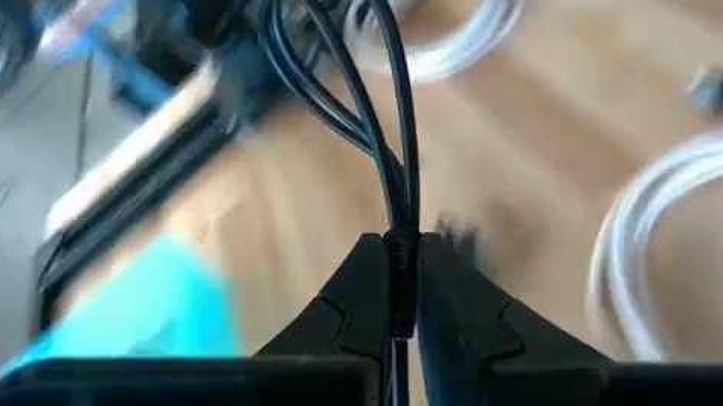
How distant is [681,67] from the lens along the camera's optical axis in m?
0.288

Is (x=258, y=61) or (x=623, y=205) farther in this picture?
(x=258, y=61)

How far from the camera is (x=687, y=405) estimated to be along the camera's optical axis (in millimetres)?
36

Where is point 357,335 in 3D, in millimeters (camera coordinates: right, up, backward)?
(-1, -17, -65)

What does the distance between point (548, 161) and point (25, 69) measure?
547.1 centimetres

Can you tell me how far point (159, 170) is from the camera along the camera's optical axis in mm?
553

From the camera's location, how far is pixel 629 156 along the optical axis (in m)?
0.282

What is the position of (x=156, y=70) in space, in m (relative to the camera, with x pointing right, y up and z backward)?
(-0.683, 0.439, -1.615)

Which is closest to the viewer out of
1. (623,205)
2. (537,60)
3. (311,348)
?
(311,348)

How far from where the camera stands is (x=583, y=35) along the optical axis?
338mm

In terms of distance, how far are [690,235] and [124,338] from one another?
0.437 metres

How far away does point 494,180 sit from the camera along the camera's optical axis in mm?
325

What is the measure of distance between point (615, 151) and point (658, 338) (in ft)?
0.371

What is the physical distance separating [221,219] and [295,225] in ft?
0.332

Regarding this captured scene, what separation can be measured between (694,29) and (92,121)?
3.525m

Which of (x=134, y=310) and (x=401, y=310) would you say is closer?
(x=401, y=310)

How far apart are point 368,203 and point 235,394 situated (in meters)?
0.344

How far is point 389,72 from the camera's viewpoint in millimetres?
431

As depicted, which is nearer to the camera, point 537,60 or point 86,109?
point 537,60

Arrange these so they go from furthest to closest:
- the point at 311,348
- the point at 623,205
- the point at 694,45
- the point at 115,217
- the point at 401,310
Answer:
the point at 115,217 → the point at 694,45 → the point at 623,205 → the point at 401,310 → the point at 311,348

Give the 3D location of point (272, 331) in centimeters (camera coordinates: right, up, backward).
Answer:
(-6.7, -9.6, -37.2)

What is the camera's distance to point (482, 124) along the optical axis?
352 millimetres

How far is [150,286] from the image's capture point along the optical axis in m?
0.410
